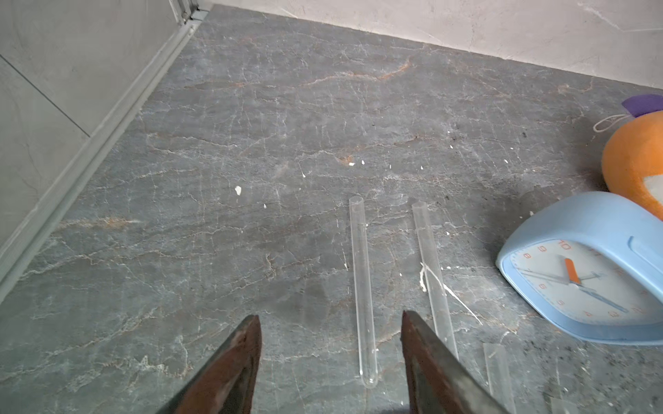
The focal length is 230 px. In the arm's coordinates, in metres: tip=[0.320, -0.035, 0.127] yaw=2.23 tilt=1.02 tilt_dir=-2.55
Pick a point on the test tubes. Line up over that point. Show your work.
Test tubes: pixel (363, 286)
Where the gripper would land: (318, 337)
Gap right in the picture ≈ 0.040 m
Gap up in the picture ≈ 0.039 m
Picture right, in the arm's axes = (cos(yaw), sin(yaw)) = (cos(2.23), sin(2.23)) = (-0.612, 0.790)
Picture up, in the arm's axes = (-sin(yaw), cos(yaw)) = (-0.790, -0.612)
Move = gap right × picture right + gap up × picture up = 0.040 × (-0.612, 0.790) + 0.039 × (-0.790, -0.612) = (-0.055, 0.008) m
New position = tip + move = (0.320, -0.035) + (-0.055, 0.008) = (0.265, -0.027) m
Distance to move = √((-0.055)² + 0.008²) = 0.056 m
Lined up already (within 0.02 m)? 0.056 ≥ 0.02, so no
